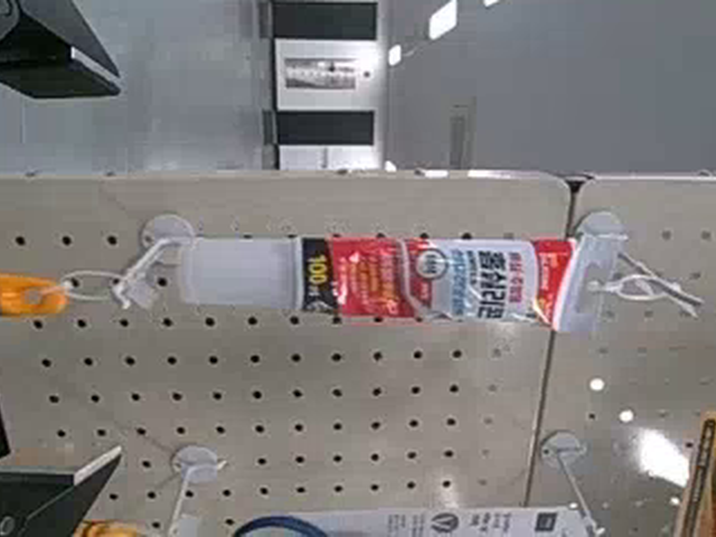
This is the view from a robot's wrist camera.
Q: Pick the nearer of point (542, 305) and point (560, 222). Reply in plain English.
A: I'd say point (542, 305).
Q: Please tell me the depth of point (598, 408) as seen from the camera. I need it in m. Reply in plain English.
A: About 0.375 metres.
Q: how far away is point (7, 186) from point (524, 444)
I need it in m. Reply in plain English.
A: Somewhere around 0.404 metres.
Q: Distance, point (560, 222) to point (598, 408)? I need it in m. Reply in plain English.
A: 0.156 metres or so.
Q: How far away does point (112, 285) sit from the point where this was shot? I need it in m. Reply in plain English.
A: I'd estimate 0.318 metres.
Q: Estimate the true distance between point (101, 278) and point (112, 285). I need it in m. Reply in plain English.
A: About 0.008 metres apart.
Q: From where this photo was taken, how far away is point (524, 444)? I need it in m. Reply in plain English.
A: 0.380 metres.
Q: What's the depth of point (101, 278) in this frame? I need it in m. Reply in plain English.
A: Estimated at 0.317 metres.
